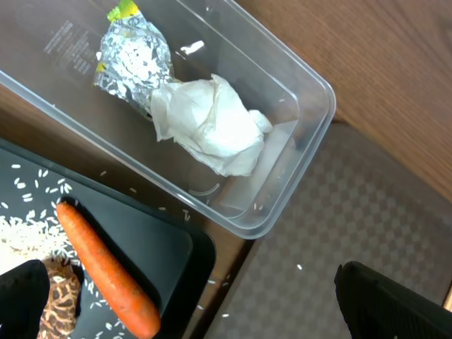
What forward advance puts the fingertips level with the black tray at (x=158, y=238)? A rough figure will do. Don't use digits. Sixteen centimetres.
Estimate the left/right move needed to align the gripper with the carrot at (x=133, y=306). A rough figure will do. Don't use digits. Five centimetres to the left.
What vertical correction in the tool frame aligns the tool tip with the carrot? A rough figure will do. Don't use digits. Fourteen centimetres down.
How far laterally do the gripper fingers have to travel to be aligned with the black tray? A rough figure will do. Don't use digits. Three centimetres to the left.
